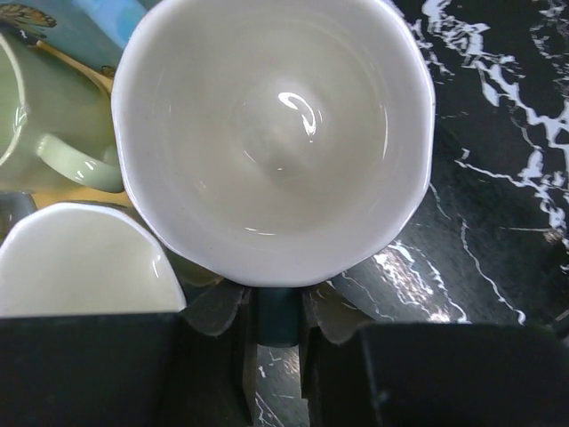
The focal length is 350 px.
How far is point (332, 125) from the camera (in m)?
0.12
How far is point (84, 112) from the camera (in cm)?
19.4
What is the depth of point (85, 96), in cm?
19.8
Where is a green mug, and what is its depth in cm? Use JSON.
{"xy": [58, 146], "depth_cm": 16.3}
